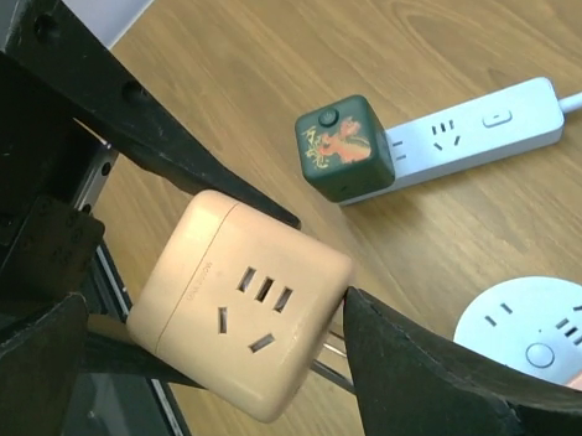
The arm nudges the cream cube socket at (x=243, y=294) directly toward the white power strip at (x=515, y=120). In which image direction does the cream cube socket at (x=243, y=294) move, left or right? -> Right
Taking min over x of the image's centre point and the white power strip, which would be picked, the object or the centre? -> The centre
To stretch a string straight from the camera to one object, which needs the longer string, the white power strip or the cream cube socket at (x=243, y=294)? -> The white power strip
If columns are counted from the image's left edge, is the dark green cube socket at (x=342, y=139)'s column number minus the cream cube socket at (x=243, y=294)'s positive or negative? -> Positive
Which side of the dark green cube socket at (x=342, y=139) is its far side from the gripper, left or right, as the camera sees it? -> Right
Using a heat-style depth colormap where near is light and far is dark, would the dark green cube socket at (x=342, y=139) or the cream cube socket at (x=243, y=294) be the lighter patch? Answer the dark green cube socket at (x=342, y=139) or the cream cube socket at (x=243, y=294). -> The cream cube socket
